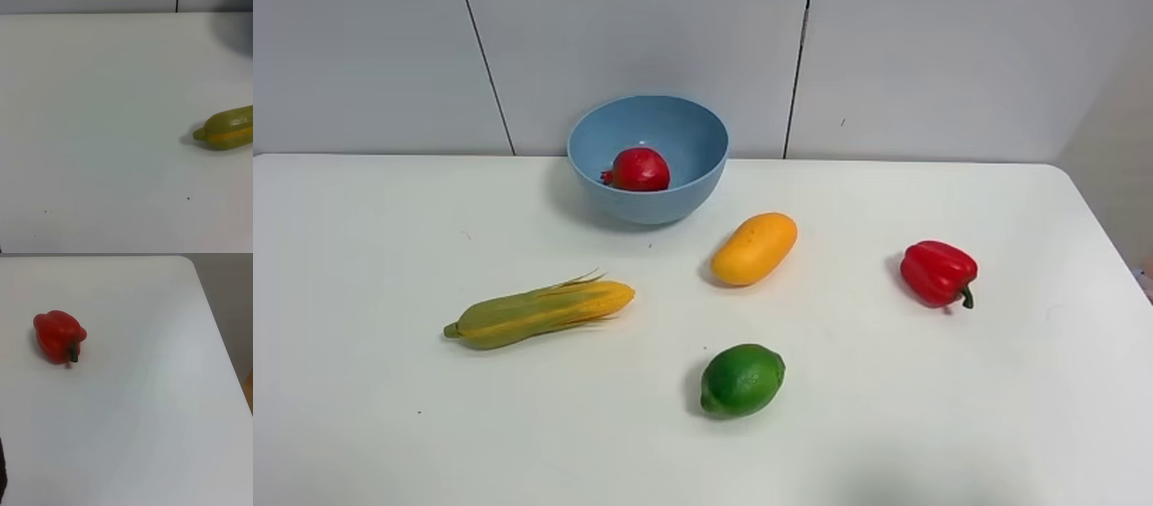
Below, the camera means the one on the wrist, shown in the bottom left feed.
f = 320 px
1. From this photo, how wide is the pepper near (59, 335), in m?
Around 0.064 metres
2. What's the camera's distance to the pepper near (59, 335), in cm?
Around 39.8 centimetres
